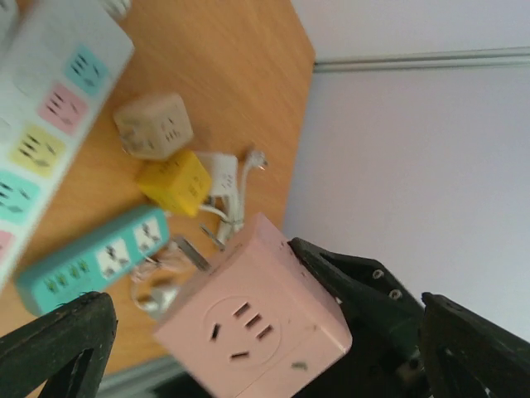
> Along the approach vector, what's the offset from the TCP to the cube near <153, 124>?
25.6cm
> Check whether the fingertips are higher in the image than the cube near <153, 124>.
no
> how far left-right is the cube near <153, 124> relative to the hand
left: 11.6cm
